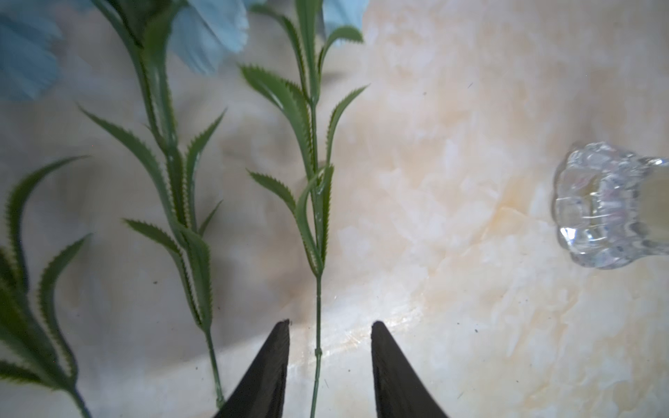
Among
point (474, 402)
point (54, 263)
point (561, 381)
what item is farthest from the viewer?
point (561, 381)

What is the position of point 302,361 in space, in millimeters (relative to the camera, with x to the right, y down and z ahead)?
(-15, 77, 122)

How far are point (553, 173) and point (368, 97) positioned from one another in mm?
156

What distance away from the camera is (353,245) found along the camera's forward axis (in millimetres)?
130

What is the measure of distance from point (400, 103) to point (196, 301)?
14.6cm

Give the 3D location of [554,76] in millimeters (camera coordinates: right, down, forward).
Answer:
(167, -89, 175)

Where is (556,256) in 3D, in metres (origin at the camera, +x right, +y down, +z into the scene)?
(0.170, 0.037, 0.176)

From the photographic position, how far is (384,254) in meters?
0.136

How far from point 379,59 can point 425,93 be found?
0.035 meters

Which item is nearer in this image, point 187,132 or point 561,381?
point 187,132

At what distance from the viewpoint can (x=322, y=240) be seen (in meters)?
0.123

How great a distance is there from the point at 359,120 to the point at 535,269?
16.4 centimetres

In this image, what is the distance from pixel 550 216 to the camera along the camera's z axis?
174mm

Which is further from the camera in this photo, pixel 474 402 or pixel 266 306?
pixel 474 402

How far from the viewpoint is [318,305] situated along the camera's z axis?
125 millimetres

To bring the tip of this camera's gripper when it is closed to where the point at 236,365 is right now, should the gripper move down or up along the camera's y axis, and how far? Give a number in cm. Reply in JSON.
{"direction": "down", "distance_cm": 2.3}

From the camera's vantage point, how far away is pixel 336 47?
0.417ft

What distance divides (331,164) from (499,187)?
12.1cm

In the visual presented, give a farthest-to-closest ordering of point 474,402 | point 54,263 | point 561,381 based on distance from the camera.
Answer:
point 561,381 → point 474,402 → point 54,263

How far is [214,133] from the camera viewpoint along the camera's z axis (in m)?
0.110

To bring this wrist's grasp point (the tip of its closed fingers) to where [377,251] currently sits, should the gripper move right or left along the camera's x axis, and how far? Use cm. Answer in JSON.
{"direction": "right", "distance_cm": 2.7}

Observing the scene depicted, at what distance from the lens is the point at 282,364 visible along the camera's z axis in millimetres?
82

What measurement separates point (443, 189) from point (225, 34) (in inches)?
5.34

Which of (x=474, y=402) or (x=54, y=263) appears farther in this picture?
(x=474, y=402)

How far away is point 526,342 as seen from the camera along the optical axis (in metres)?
0.167

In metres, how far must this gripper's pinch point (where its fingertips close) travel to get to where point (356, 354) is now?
0.048

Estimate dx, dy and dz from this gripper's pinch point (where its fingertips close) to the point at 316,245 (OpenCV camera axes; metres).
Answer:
(-0.008, -0.030, 0.029)
